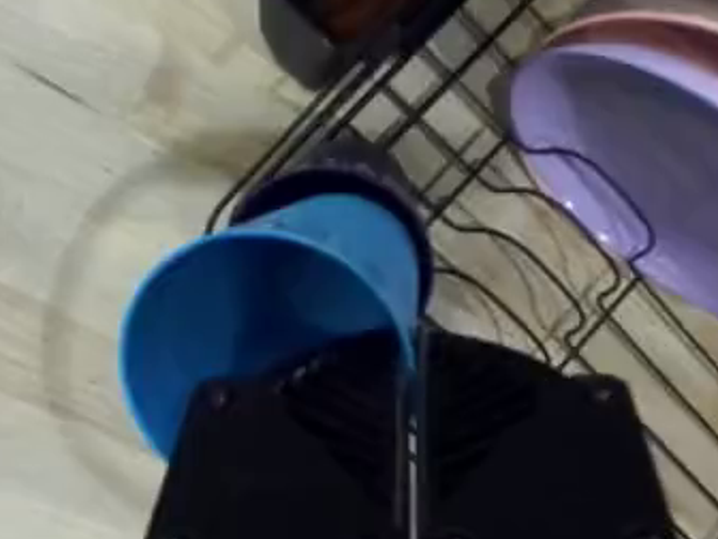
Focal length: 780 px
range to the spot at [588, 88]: 37.2cm.
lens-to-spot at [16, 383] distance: 38.3cm.
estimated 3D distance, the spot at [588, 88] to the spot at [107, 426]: 28.8cm.
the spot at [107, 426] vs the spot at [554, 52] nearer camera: The spot at [554, 52].
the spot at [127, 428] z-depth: 39.7cm.
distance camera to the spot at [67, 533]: 39.4cm.
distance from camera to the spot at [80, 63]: 38.0cm.
